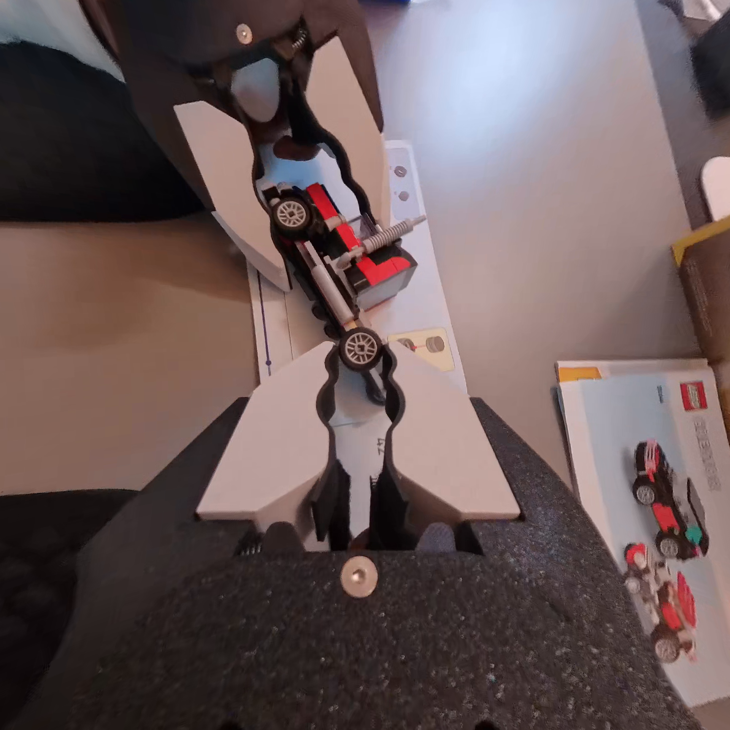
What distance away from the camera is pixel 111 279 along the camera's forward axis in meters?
0.182

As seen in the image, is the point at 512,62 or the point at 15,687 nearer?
the point at 15,687

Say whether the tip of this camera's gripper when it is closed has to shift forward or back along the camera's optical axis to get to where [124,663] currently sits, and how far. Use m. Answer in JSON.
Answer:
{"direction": "back", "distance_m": 0.104}

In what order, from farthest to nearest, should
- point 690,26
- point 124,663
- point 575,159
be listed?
point 690,26 → point 575,159 → point 124,663

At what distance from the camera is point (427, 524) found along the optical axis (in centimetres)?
7.0

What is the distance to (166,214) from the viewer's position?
189 millimetres

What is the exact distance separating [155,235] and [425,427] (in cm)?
20.5

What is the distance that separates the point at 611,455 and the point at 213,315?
0.901ft

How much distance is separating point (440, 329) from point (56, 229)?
242mm

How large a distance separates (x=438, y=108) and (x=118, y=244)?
0.248m

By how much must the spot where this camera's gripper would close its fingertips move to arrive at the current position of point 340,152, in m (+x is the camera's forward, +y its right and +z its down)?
(0.012, -0.010, -0.100)

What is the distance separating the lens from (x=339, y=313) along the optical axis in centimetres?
15.8

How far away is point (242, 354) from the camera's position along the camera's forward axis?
185mm

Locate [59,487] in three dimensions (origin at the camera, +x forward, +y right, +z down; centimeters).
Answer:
(16.0, -16.0, 6.4)

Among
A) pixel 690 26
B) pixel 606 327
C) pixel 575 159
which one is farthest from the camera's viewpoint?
pixel 690 26

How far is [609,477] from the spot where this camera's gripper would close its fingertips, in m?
0.193

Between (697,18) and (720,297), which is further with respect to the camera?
(697,18)

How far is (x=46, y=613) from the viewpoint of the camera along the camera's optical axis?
134 millimetres

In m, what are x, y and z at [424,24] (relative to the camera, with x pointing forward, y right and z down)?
(0.250, 0.049, -0.278)

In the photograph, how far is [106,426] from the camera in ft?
0.551

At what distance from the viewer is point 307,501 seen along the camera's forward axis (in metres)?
0.069

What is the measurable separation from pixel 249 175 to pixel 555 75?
292 mm

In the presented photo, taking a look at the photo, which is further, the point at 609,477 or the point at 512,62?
the point at 512,62

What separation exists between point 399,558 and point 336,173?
235mm

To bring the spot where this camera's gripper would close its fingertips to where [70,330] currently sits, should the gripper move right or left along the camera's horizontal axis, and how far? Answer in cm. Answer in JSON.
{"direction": "left", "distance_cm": 16.5}

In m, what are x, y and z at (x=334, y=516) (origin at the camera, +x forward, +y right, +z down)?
(0.175, -0.017, 0.086)

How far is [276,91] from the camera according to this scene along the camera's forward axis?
155 mm
